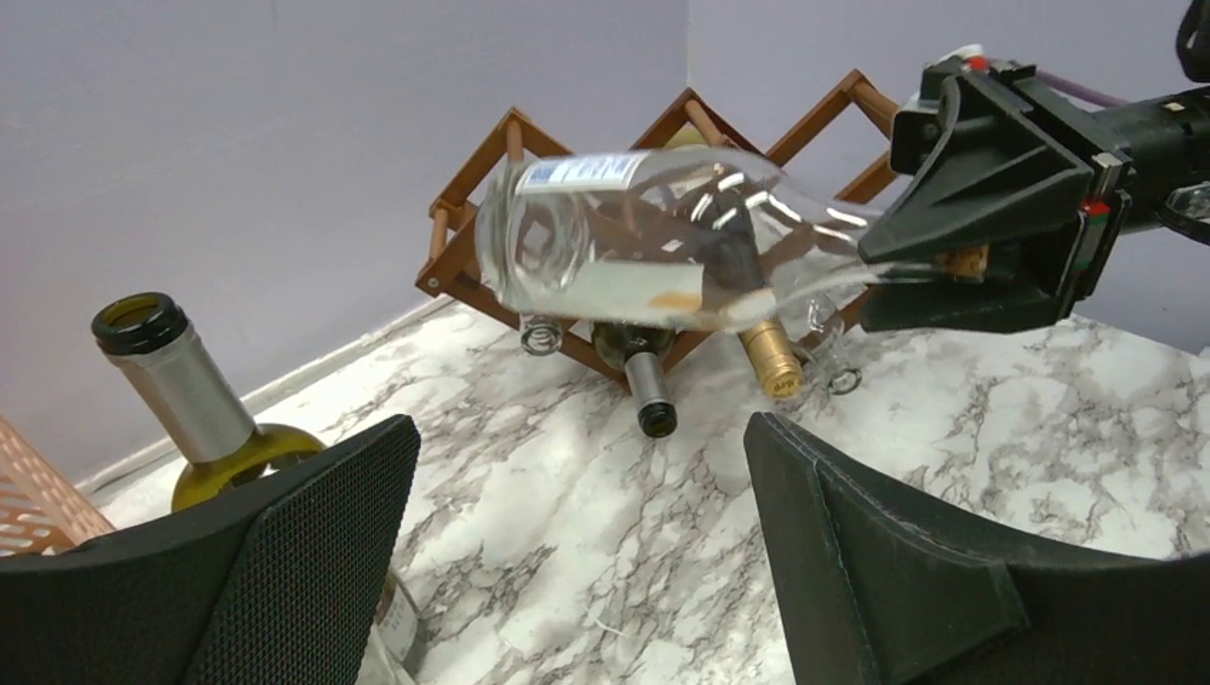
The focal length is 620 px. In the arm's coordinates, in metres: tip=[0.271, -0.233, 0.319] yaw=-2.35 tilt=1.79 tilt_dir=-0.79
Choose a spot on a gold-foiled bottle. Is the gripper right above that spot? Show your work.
Gold-foiled bottle: at (775, 363)
Spot straight below the gripper: below the picture
Error right in the picture ≈ 0.107 m
Error up in the picture ≈ 0.210 m
Picture right, in the arm's axes = (cos(yaw), sin(yaw)) = (cos(-2.35), sin(-2.35)) = (-0.703, -0.711)
Picture up, in the arm's axes = (-sin(yaw), cos(yaw)) = (0.711, -0.703)
Move = error right × picture right + error up × picture up = 0.107 × (-0.703, -0.711) + 0.210 × (0.711, -0.703) = (0.074, -0.224) m
Target = tip + move = (0.271, -0.233) + (0.074, -0.224) = (0.345, -0.457) m
Distance to move = √(0.074² + (-0.224)²) = 0.236 m
Lined up (within 0.02 m)? 0.236 ≥ 0.02, so no
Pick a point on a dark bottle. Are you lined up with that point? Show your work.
Dark bottle: at (632, 346)
Spot straight below the gripper: below the picture
Error right in the picture ≈ 0.014 m
Error up in the picture ≈ 0.281 m
Picture right, in the arm's axes = (cos(yaw), sin(yaw)) = (cos(-2.35), sin(-2.35)) = (-0.703, -0.711)
Picture up, in the arm's axes = (-sin(yaw), cos(yaw)) = (0.711, -0.703)
Move = error right × picture right + error up × picture up = 0.014 × (-0.703, -0.711) + 0.281 × (0.711, -0.703) = (0.190, -0.207) m
Target = tip + move = (0.271, -0.233) + (0.190, -0.207) = (0.461, -0.440) m
Distance to move = √(0.190² + (-0.207)²) = 0.281 m
Lined up (within 0.02 m)? 0.281 ≥ 0.02, so no
